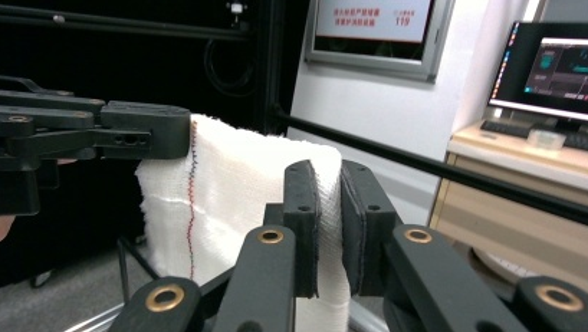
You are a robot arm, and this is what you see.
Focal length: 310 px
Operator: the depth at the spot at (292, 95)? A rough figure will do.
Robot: Approx. 145 centimetres
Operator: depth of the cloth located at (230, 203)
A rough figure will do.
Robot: Approx. 16 centimetres
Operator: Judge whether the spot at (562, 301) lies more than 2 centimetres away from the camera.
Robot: Yes
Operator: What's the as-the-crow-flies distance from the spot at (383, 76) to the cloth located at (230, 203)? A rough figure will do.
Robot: Approx. 125 centimetres
